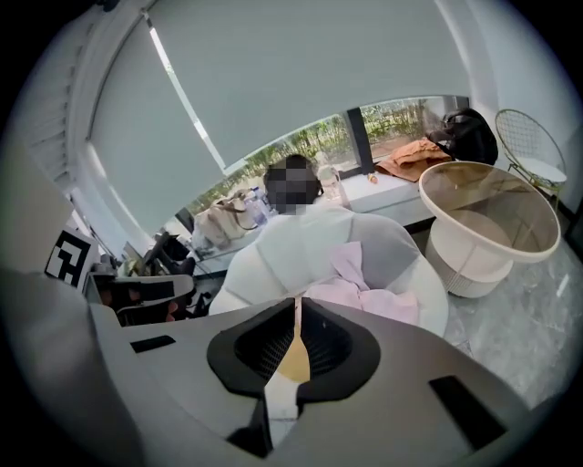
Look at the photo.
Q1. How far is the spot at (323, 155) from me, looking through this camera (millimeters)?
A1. 942

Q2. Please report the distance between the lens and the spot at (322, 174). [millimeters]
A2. 636

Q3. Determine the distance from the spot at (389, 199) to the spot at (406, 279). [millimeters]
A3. 437

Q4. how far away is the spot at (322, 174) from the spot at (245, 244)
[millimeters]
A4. 667

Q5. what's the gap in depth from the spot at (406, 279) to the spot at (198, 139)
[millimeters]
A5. 293

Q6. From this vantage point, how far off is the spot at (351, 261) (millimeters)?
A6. 473

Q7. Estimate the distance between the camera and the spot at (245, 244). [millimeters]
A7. 915

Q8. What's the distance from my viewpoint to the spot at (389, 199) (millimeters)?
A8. 621

